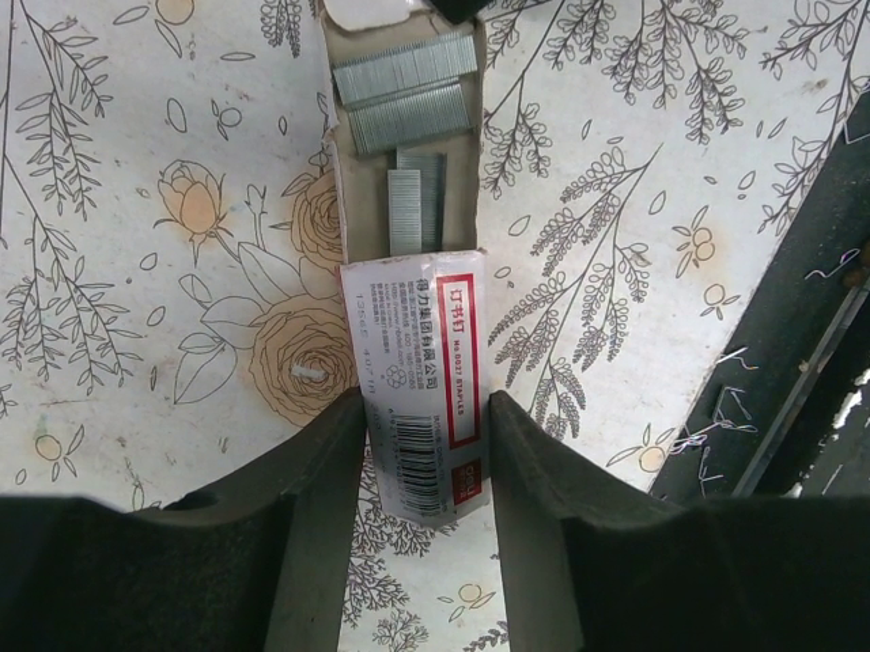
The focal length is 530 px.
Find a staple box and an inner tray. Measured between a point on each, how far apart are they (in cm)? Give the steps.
Staple box: pixel (432, 382), depth ≈ 12.7 cm
Inner tray: pixel (367, 204), depth ≈ 13.1 cm
Difference in the image plane ≈ 4.7 cm
Depth difference = 13.1 - 12.7 = 0.4 cm
Straight-line distance = sqrt(difference in the image plane^2 + depth difference^2) = sqrt(4.7^2 + 0.4^2) = 4.7 cm
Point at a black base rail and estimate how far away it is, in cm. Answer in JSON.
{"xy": [802, 313], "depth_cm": 16.4}
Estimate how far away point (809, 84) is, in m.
0.131
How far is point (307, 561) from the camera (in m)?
0.082
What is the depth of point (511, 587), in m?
0.102
